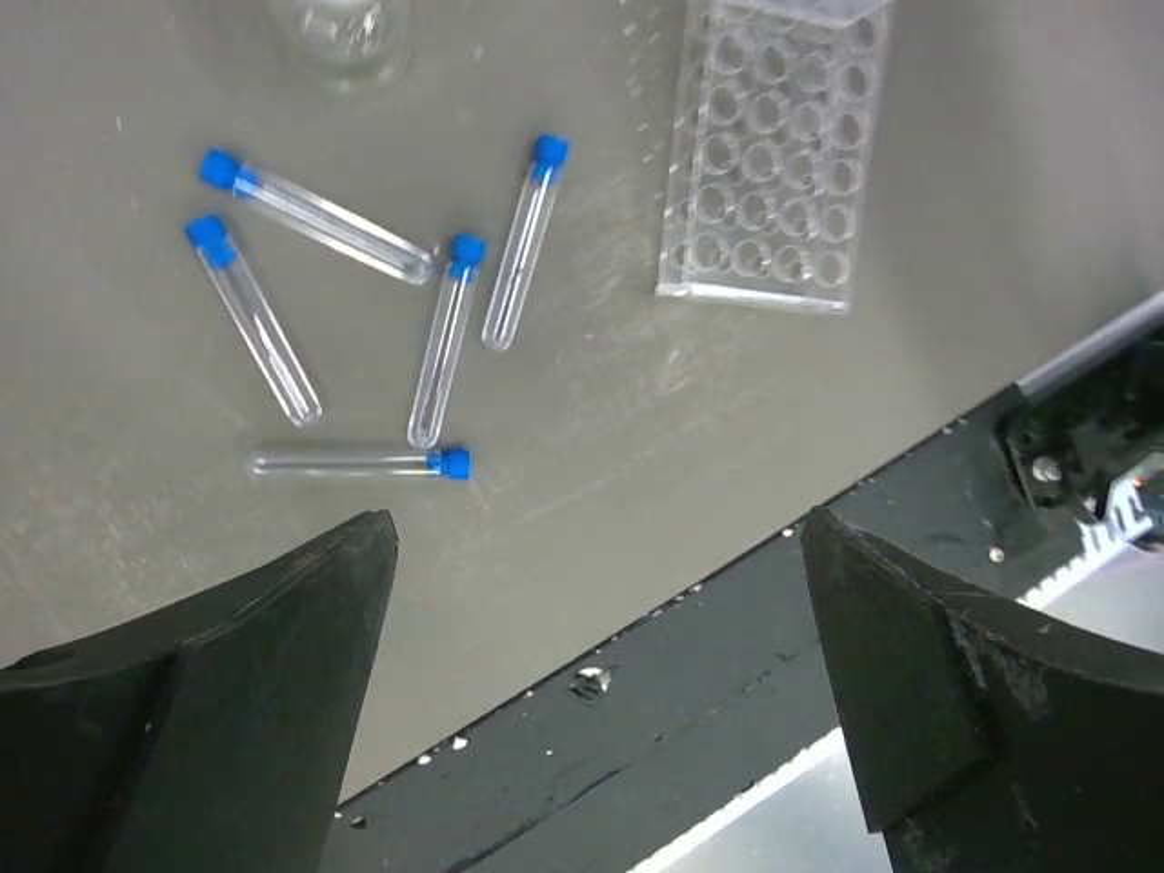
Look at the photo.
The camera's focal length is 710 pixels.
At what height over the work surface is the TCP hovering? 16.4 cm
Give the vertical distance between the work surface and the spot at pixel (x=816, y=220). 3.2 cm
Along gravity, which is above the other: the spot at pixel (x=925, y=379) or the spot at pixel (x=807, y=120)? The spot at pixel (x=807, y=120)
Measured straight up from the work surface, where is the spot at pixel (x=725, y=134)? 2.5 cm
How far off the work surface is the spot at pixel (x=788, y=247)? 3.2 cm
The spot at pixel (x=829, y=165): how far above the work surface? 3.1 cm
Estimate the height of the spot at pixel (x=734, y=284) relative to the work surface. 3.1 cm
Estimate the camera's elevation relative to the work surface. 30.2 cm
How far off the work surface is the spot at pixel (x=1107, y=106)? 0.0 cm
